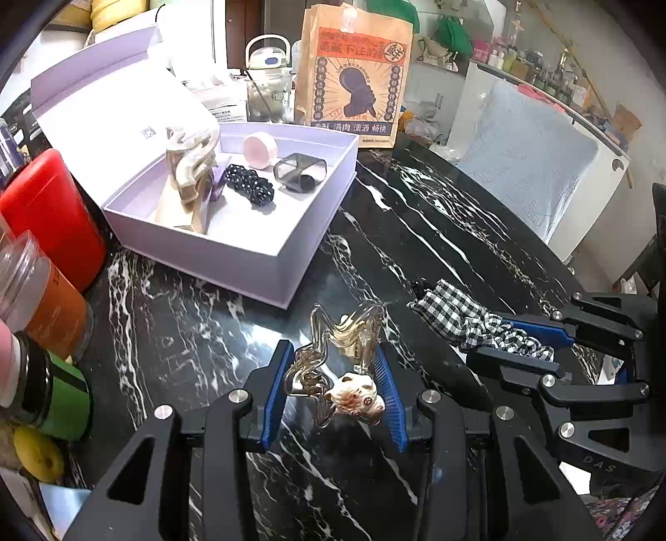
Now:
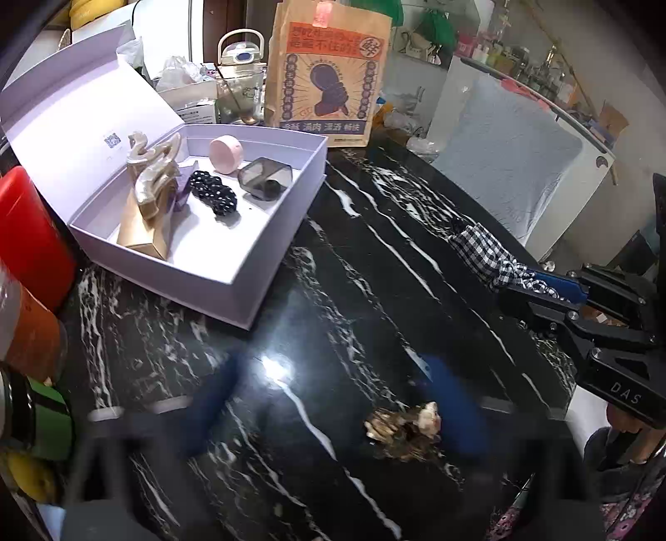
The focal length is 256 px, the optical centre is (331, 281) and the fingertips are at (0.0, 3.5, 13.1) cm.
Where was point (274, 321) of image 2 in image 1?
[312, 301]
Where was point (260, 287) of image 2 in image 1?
[299, 269]
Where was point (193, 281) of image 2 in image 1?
[236, 257]
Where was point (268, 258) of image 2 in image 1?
[307, 242]
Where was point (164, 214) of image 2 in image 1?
[202, 201]
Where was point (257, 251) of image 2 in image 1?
[297, 234]
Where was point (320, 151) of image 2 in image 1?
[352, 149]
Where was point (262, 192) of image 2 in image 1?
[298, 185]
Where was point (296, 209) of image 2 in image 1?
[331, 200]
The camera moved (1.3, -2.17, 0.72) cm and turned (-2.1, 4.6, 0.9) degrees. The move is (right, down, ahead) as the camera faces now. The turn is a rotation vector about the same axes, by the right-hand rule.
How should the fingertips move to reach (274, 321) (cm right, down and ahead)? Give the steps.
Same point in image 1: (312, 301)
Lens distortion: small
Corrected for the turn = (312, 301) rotated by (2.1, -4.6, -0.9) degrees = (291, 292)
Parallax in y = 292 - 321 = -29 px
Pixels from centre = 292 - 281 = 11 px
Depth = (focal length * move down - pixels from centre * move ahead) / parallax = (256 * (-2.17) - 11 * 0.72) / (-29) = (-555.52 - 7.92) / (-29) = -563.44 / (-29) = 19.4 cm
Right of the camera: about -4.5 cm
Down from the camera: about 3.1 cm
From the fingertips = (right, down, depth) - fingertips = (-4.5, 3.1, 19.4) - (0.0, 3.5, 13.1) = (-4.5, -0.4, 6.3) cm
Is that point where the fingertips would close? no
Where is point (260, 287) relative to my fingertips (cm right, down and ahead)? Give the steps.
Same point in image 1: (299, 269)
Lens distortion: small
Corrected for the turn = (299, 269) rotated by (2.1, -4.6, -0.9) degrees = (278, 260)
Parallax in y = 260 - 287 = -27 px
Pixels from centre = 260 - 281 = -21 px
Depth = (focal length * move down - pixels from centre * move ahead) / parallax = (256 * (-2.17) - (-21) * 0.72) / (-27) = (-555.52 - (-15.12)) / (-27) = -540.4 / (-27) = 20.0 cm
Right of the camera: about -5.7 cm
Down from the camera: about 0.5 cm
From the fingertips = (right, down, depth) - fingertips = (-5.7, 0.5, 20.0) - (0.0, 3.5, 13.1) = (-5.7, -3.0, 6.9) cm
Is that point where the fingertips would close? no
